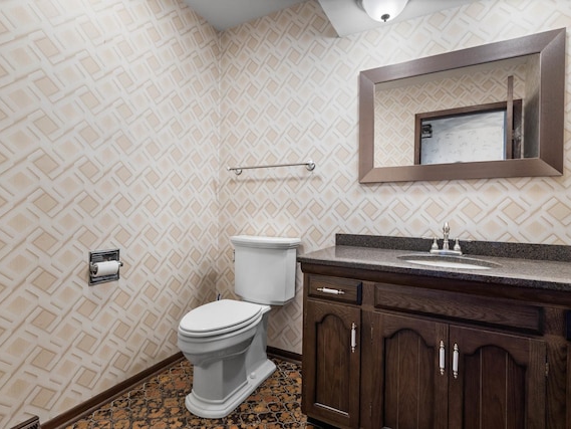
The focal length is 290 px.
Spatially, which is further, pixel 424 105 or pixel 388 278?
pixel 424 105

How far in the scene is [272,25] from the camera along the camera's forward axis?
2.22m

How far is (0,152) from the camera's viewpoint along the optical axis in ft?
4.36

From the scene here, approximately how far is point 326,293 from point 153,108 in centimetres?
164

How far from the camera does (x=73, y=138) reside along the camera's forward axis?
5.18 feet

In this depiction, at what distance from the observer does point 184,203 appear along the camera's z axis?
2233mm

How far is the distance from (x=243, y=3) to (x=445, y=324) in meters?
2.40

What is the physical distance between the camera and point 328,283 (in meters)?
1.42

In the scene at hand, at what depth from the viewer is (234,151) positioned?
244 cm

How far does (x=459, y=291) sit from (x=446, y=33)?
145 cm

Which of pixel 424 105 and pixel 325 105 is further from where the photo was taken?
pixel 325 105

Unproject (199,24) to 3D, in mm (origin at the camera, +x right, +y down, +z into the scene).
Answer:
(-662, -1470, 2289)

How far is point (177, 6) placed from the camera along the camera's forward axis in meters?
2.11

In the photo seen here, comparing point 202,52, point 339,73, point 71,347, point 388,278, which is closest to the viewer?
point 388,278

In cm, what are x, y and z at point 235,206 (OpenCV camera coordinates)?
(-41, -7, 243)

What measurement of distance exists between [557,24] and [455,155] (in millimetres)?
749

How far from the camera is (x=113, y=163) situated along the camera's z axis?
1.77 m

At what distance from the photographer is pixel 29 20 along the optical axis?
1410 millimetres

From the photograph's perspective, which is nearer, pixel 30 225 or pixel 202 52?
pixel 30 225

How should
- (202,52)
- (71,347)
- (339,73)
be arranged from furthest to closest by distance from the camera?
(202,52) → (339,73) → (71,347)

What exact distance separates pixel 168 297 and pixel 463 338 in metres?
1.83

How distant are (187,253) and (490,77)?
2.25m

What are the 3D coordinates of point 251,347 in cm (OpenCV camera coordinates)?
(-22, 86, 191)
